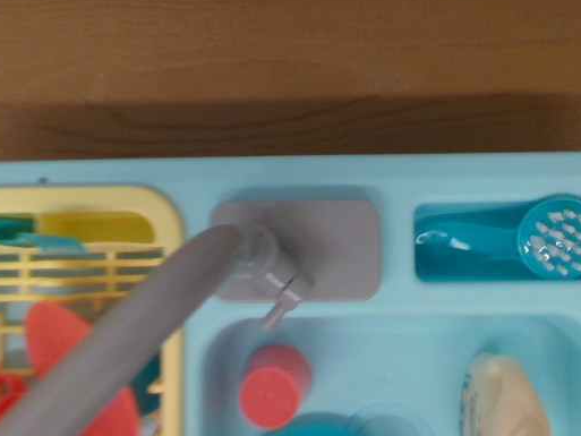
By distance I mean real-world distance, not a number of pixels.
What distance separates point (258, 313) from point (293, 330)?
6.4 cm

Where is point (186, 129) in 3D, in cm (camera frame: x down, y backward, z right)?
(-5.7, -45.0, -6.7)

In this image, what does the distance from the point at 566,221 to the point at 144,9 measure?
0.296 m

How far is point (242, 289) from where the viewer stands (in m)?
0.323

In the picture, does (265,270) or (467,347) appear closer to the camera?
(265,270)

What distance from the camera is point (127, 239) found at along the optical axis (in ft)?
1.165

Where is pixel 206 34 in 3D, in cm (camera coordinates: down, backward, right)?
(-12.0, -45.6, -5.5)

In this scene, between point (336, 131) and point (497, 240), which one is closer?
point (497, 240)

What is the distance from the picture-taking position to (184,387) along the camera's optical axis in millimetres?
341

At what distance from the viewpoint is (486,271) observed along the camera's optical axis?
1.197 ft

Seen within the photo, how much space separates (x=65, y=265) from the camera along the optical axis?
368mm

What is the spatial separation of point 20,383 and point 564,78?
37.4 cm

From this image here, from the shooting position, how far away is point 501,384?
1.113 ft

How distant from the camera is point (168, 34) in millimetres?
457

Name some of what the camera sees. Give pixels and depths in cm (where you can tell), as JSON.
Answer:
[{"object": "grey faucet", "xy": [135, 355], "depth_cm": 19.0}, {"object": "detergent", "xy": [501, 396], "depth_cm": 33.2}, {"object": "yellow dish rack", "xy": [57, 258]}, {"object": "red cup", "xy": [274, 383], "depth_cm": 34.8}, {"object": "blue brush", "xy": [548, 237], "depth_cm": 33.3}]

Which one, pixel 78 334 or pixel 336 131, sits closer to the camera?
pixel 78 334

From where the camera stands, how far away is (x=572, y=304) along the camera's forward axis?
33.9 cm

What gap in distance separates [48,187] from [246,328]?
13.2 cm
